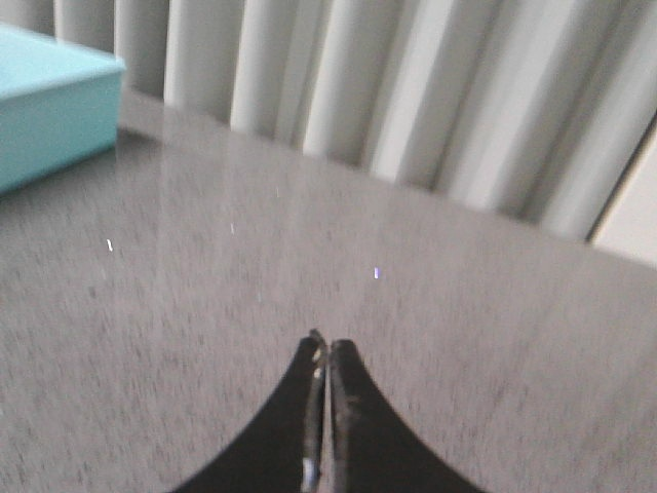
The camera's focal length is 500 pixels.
closer to camera (the surface at 204,460 vs the surface at 44,65) ... The surface at 204,460.
closer to camera (the surface at 369,405 vs the surface at 256,390) ... The surface at 369,405.
depth of the surface at 452,76 ... 654mm.
range to the surface at 492,177 ... 681mm.
the surface at 124,138 distance to camera ... 648mm.
Euclidean distance the surface at 492,177 to the surface at 44,65 ... 584mm.
distance between the surface at 124,138 and the surface at 204,460 ... 475mm.
